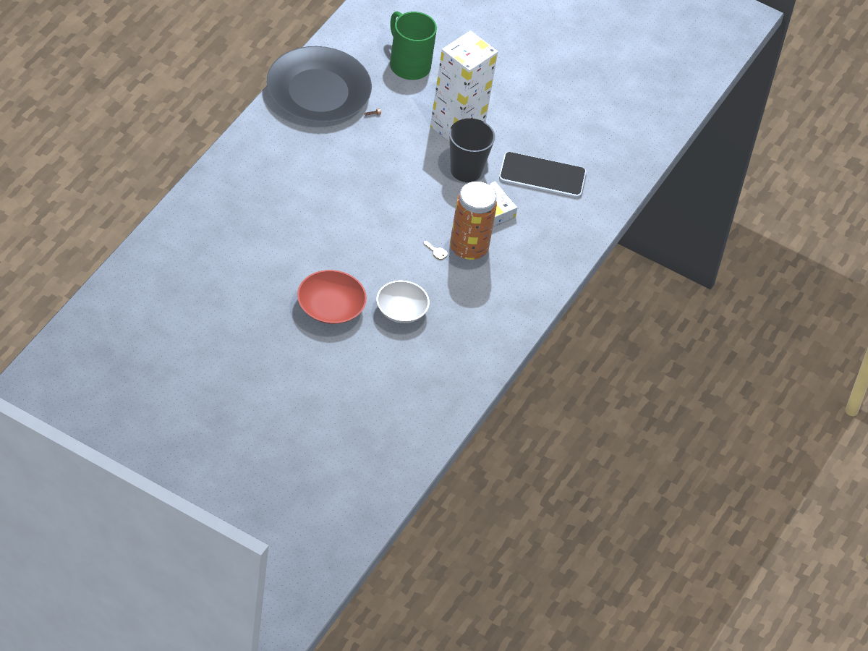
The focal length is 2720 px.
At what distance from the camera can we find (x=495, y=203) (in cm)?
473.3

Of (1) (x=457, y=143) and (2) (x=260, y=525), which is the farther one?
(1) (x=457, y=143)

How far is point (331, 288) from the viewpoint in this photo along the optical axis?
4.721 meters

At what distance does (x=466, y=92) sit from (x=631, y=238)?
46.08 inches

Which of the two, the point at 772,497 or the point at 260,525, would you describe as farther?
the point at 772,497

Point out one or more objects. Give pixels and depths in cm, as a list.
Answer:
- phone [542,174]: 494.3 cm
- plate [319,83]: 503.6 cm

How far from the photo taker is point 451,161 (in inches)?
193.00

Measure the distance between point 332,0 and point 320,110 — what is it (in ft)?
4.716

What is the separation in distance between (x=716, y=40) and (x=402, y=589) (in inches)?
48.50

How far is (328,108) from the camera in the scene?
16.399 ft

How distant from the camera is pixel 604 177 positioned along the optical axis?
4967 millimetres

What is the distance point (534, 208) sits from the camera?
4899 millimetres

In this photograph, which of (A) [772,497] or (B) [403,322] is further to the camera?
(A) [772,497]

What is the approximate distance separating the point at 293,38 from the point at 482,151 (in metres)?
1.537

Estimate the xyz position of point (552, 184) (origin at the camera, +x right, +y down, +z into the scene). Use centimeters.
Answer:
(21.5, -25.7, 493.1)

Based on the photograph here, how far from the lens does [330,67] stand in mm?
5062

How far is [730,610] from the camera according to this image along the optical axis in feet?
17.693

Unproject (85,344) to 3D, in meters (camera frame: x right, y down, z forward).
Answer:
(-0.588, 0.032, 4.590)
